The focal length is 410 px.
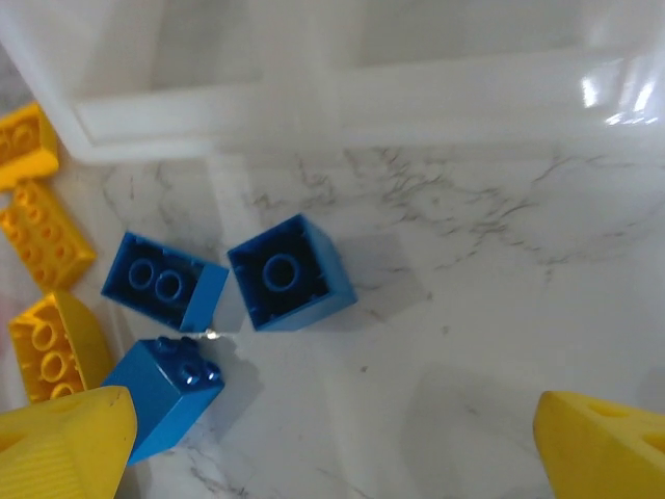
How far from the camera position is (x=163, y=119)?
18.3cm

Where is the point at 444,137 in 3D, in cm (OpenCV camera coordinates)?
(4.6, -4.8, 16.9)

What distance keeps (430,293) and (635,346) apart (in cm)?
7.4

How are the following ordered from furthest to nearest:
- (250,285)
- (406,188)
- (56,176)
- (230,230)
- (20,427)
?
(56,176), (230,230), (406,188), (250,285), (20,427)

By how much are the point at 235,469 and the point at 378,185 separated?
13.9 cm

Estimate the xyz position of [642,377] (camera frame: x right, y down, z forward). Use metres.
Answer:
(0.110, 0.044, 0.143)

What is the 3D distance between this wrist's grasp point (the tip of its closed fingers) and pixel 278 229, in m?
0.07

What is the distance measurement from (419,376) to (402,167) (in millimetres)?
89

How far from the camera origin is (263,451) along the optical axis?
0.17 meters

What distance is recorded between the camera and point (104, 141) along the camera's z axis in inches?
7.81

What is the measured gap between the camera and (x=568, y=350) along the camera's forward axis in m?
0.15

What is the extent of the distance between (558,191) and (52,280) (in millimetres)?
244

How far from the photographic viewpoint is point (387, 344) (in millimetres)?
169

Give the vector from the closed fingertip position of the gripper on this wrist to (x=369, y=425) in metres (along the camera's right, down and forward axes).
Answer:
(0.014, 0.034, 0.072)

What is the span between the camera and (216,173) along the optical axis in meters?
0.21

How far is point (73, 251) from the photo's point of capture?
21.0 centimetres

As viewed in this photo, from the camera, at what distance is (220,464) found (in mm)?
179

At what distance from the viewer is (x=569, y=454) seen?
8.1 centimetres

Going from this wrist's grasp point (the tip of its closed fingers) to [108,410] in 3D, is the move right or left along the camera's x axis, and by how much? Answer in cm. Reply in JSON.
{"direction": "left", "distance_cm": 4.7}

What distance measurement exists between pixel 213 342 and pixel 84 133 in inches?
4.71

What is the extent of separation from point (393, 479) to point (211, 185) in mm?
157

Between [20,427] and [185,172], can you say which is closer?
[20,427]

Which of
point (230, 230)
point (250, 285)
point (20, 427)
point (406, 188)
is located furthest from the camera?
point (230, 230)

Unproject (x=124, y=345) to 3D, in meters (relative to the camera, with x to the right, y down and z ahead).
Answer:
(-0.104, 0.046, 0.203)

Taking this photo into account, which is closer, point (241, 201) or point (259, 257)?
point (259, 257)

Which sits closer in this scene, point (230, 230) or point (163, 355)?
point (163, 355)

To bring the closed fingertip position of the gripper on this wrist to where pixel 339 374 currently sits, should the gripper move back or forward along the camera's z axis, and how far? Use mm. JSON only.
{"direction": "forward", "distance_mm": 79}
